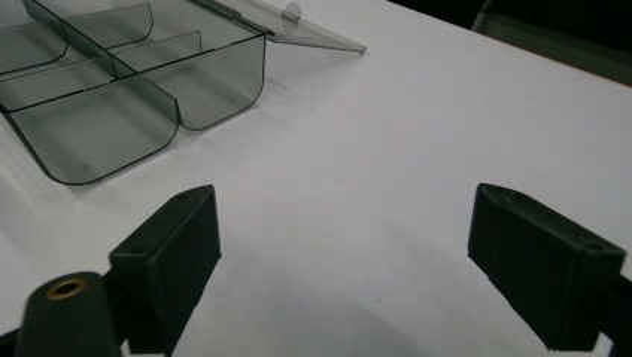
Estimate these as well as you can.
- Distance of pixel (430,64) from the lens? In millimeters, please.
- Maybe 287 mm.
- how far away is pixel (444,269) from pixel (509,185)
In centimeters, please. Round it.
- I get 8 cm.
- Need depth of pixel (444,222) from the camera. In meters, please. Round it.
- Maybe 0.16 m.
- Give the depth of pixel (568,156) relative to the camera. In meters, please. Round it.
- 0.21 m, roughly.
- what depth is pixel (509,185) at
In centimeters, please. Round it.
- 19 cm or so.
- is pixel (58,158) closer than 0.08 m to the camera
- No.
